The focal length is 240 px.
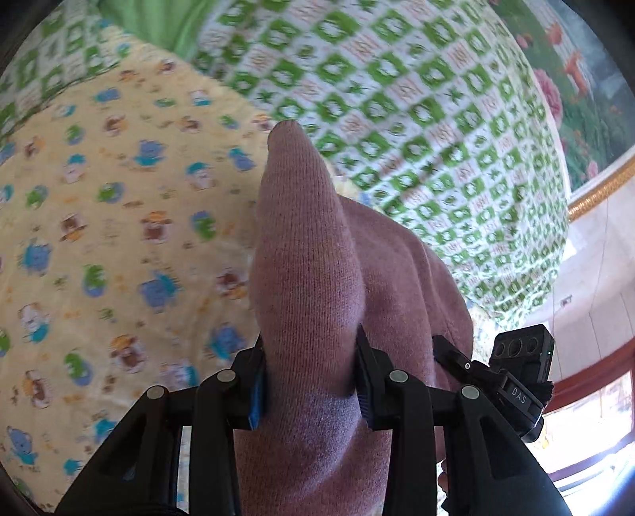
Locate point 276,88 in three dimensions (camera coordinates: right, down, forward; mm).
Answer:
(-46, -220, 246)

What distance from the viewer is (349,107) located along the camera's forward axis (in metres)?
0.253

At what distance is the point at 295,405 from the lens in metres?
0.074

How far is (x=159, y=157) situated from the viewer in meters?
0.180

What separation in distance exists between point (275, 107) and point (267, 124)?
3.2 centimetres

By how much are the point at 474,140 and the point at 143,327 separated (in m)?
0.410

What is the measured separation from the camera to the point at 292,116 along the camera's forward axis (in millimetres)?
279

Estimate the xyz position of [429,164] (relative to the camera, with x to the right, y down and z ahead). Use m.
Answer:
(0.158, -0.136, 0.286)

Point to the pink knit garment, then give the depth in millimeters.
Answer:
[314, 258], 89 millimeters

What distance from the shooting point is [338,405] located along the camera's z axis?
0.078 m

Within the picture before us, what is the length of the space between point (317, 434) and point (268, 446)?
0.061ft

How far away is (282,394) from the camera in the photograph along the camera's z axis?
7.5 cm

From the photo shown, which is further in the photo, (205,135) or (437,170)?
(437,170)

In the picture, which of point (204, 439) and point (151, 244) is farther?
point (151, 244)

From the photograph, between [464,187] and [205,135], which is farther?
[464,187]

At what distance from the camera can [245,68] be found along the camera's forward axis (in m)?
0.222

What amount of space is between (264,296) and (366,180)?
29.3 centimetres

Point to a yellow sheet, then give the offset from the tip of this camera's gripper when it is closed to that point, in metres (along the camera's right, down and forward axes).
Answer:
(119, 222), offset (-0.162, -0.070, 0.024)

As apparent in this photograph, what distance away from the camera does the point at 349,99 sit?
24.4 centimetres
